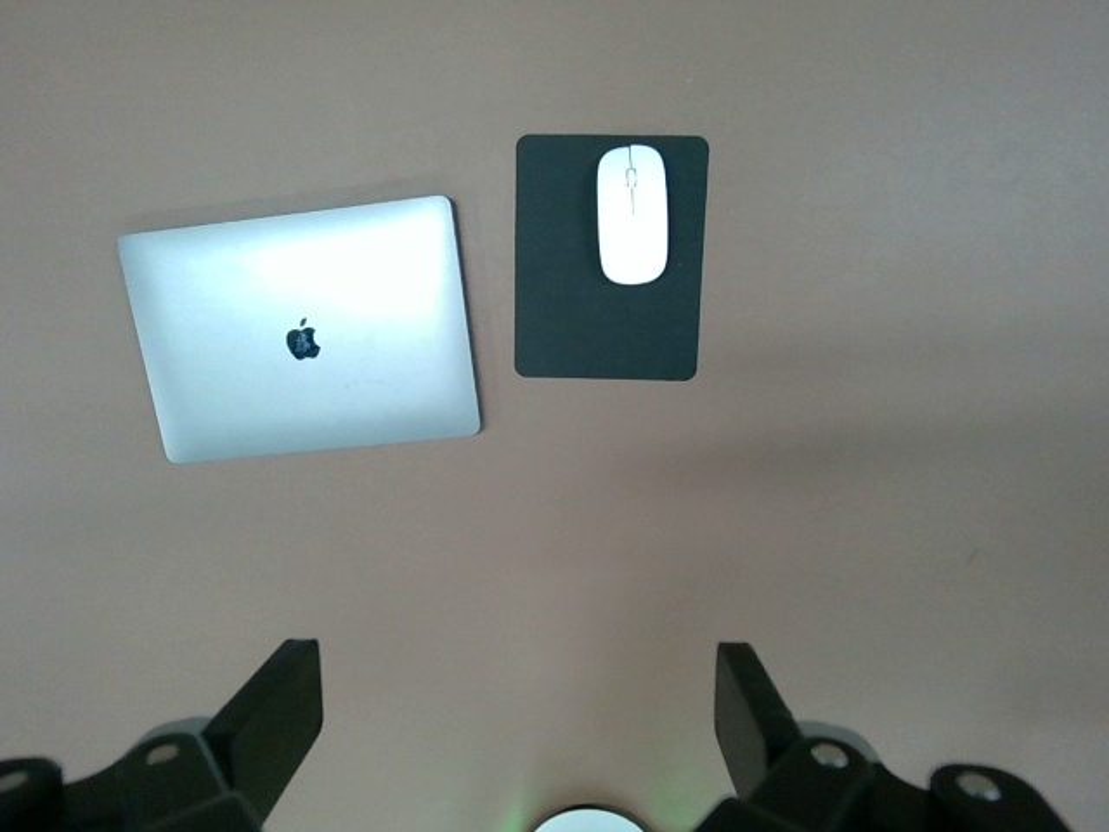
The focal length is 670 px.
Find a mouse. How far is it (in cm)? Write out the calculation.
Position in the image: (633, 217)
Edge pixels: (630, 146), (635, 285)
Size in the image = √((635 - 630)² + (285 - 146)²) = 139 px
True size ≈ 11.3 cm
Depth = focal length · true size / size in the image = 670 · 11.3 / 139 = 54.5 cm
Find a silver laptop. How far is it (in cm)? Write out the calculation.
Position in the image: (298, 330)
Edge pixels: (142, 354), (465, 313)
Size in the image = √((465 - 142)² + (354 - 313)²) = 326 px
True size ≈ 30.6 cm
Depth = focal length · true size / size in the image = 670 · 30.6 / 326 = 62.9 cm
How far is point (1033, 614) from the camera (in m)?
0.644
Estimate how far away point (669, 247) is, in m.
0.587
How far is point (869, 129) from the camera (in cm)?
56.2
